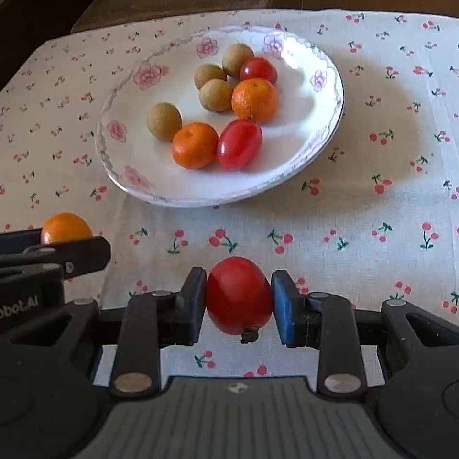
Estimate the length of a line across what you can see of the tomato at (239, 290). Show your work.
Actual size ≈ 3.1 cm
Opposite edges: (239, 256), (239, 334)
Size in the image = 334 − 256 = 78 px
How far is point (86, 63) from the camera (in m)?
0.367
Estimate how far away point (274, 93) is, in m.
0.247
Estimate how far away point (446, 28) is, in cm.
29.0
